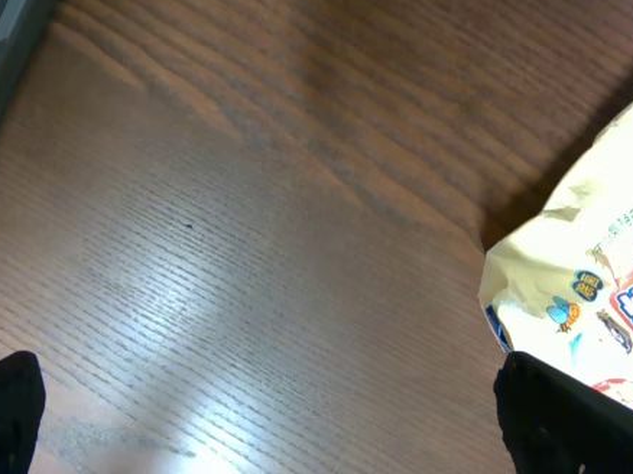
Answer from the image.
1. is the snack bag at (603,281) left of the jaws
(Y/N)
N.
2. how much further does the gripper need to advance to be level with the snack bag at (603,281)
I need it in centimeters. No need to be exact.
Approximately 11 centimeters.
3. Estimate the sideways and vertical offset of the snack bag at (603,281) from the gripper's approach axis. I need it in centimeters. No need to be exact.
Right 16 centimeters and down 5 centimeters.
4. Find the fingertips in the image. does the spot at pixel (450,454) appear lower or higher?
Lower.
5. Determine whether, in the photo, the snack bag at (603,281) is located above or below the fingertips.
Above.
